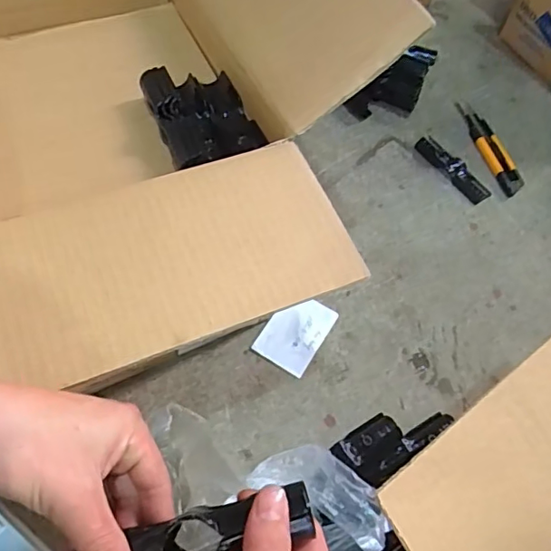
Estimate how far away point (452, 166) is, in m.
0.768
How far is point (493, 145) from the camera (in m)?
0.793
